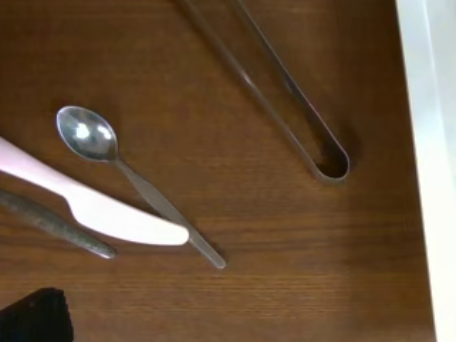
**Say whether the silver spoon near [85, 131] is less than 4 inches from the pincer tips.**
No

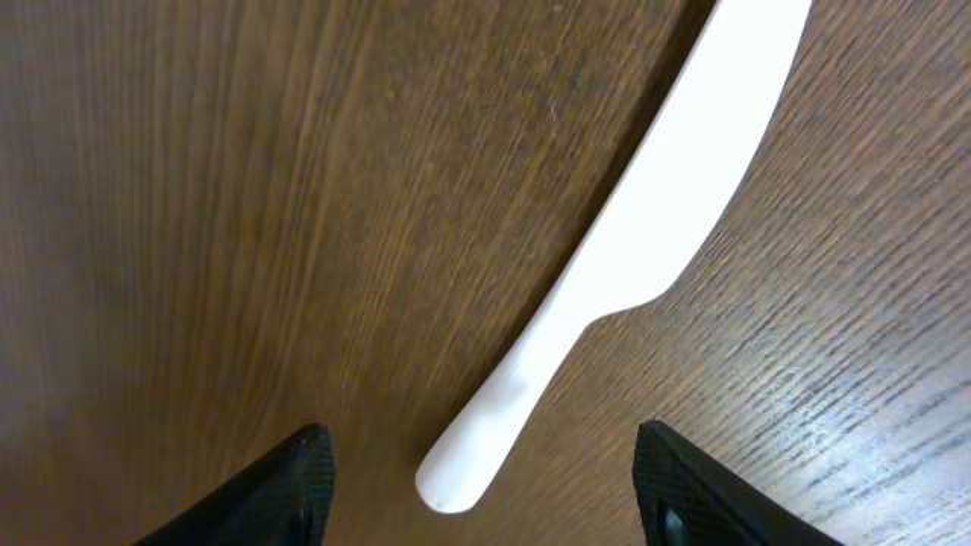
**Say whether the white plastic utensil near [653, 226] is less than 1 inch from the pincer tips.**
No

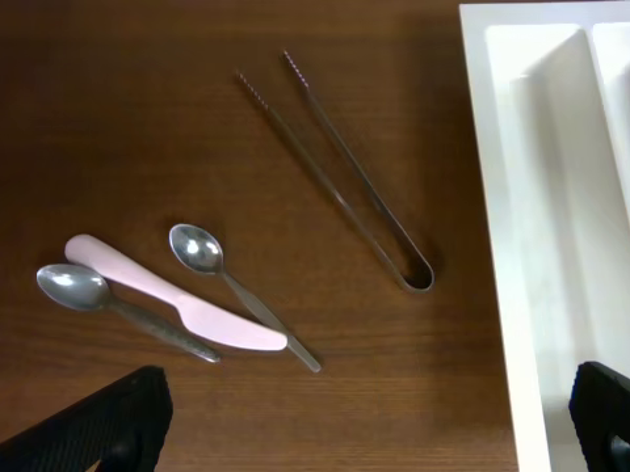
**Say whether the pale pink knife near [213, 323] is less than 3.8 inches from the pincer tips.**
No

